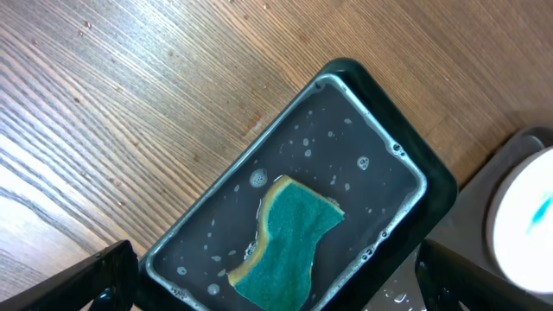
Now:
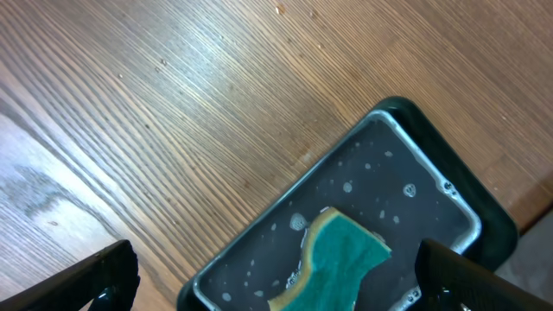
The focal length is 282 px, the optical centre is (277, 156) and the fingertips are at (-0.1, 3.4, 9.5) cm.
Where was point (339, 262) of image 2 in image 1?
[294, 229]
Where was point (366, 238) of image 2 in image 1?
[320, 203]
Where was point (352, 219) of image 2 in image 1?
[305, 186]
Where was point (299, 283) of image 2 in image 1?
[256, 253]
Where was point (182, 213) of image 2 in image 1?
[128, 193]
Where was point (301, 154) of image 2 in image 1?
[252, 123]
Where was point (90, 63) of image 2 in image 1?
out of view
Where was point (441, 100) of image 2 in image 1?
[389, 62]
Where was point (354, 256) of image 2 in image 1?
[309, 221]
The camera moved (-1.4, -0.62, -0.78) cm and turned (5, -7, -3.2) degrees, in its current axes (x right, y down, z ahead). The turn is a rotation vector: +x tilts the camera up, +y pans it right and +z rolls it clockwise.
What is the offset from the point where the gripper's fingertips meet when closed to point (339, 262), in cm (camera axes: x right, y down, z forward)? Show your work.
Same point in image 1: (294, 229)
Lens distortion: small
Without the rotation = (294, 229) rotated by (-5, 7, 3.2) degrees = (325, 259)
Shift in x = 325 - 339 = -14 px
Pixels from centre = 325 - 277 = 48 px
Depth = (focal length * move right - pixels from centre * move ahead) / shift = (282 * (-1.4) - 48 * (-0.78)) / (-14) = (-394.8 - (-37.44)) / (-14) = -357.36 / (-14) = 25.5 cm
Right of the camera: about 5.7 cm
Down from the camera: about 9.8 cm
Offset = (right, down, depth) - fingertips = (5.7, 9.8, 25.5) - (-0.1, 3.4, 9.5) = (5.8, 6.4, 16.0) cm
Would the fingertips close on that exact spot? no
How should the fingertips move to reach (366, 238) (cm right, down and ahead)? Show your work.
Same point in image 1: (320, 203)
Lens distortion: small, but the point shifts too little to triangulate reliably
Estimated depth: about 24.8 cm
Right of the camera = (x - centre x) * depth / focal length = (366 - 277) * 24.8 / 282 = 7.8 cm
Down from the camera = (y - centre y) * depth / focal length = (238 - 156) * 24.8 / 282 = 7.2 cm
Offset = (right, down, depth) - fingertips = (7.8, 7.2, 24.8) - (-0.1, 3.4, 9.5) = (7.9, 3.8, 15.3) cm
Would the fingertips close on that exact spot? no
